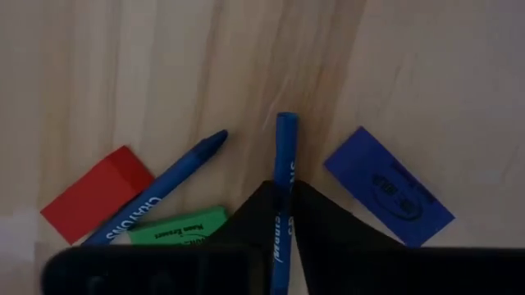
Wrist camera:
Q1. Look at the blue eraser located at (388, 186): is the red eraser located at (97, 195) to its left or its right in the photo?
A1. left

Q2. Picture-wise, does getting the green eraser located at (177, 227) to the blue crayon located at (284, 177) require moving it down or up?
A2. up

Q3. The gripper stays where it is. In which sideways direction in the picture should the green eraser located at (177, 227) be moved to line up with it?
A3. right

